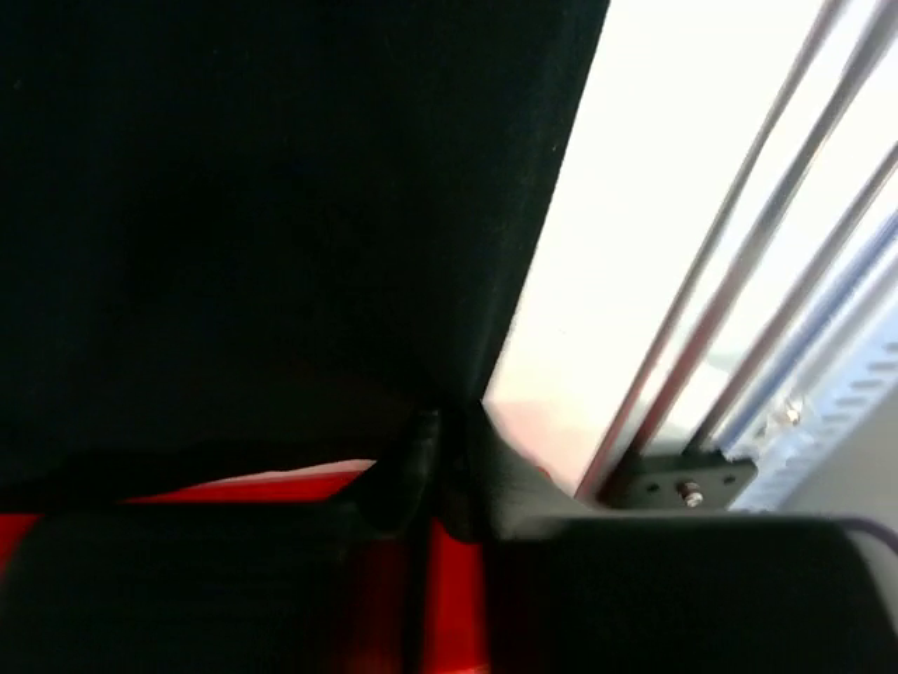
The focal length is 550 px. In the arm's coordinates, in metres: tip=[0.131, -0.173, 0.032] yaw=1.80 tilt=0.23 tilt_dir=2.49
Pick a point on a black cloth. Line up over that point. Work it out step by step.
Black cloth: pixel (275, 204)
Going straight down, the gripper lands at: (438, 352)
Offset right in the picture ≈ -0.036 m
Offset up in the picture ≈ 0.053 m
Picture right, in the arm's axes = (cos(yaw), sin(yaw)) = (cos(1.80), sin(1.80)) = (-0.227, 0.974)
Picture up, in the arm's axes = (-sin(yaw), cos(yaw)) = (-0.974, -0.227)
Move = offset right * picture right + offset up * picture up = -0.036 * (-0.227, 0.974) + 0.053 * (-0.974, -0.227) = (-0.043, -0.047) m
New position = tip + move = (0.131, -0.173) + (-0.043, -0.047) = (0.088, -0.220) m
Distance to move = sqrt((-0.043)^2 + (-0.047)^2) = 0.064 m
Already lined up (within 0.02 m)? 0.064 >= 0.02, so no
